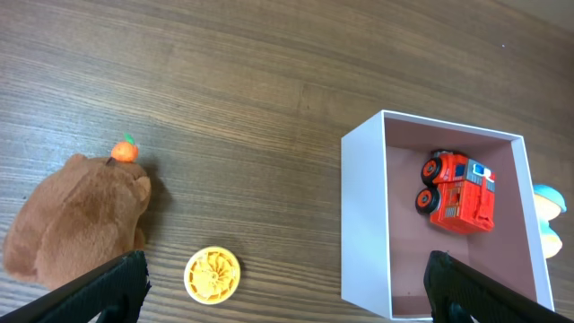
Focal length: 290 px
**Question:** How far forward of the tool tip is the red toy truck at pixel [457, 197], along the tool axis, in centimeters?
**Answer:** About 21.5 cm along the axis.

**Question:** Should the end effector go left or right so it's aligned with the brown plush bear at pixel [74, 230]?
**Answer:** That's left.

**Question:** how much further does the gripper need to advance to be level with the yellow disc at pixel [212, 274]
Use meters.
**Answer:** 0.126 m along the approach axis.

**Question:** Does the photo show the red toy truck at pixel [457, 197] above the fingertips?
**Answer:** Yes.

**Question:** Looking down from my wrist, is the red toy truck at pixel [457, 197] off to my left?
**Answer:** No.

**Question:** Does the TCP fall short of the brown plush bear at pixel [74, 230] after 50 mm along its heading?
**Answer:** Yes.

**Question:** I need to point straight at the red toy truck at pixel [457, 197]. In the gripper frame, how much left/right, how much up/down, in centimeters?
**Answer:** In the gripper frame, pointing the fingers straight at the red toy truck at pixel [457, 197] calls for a shift of 19.8 cm to the right and 11.4 cm down.

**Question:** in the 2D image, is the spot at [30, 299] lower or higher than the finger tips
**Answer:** The spot at [30, 299] is lower in the 2D image.

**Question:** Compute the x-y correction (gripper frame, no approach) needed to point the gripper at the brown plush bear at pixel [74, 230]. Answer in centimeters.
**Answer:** You'd move 14.7 cm to the left and 5.8 cm down.

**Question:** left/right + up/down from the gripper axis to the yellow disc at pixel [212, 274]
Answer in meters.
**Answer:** The alignment correction needed for the yellow disc at pixel [212, 274] in the tool frame is 0.070 m to the left and 0.140 m down.

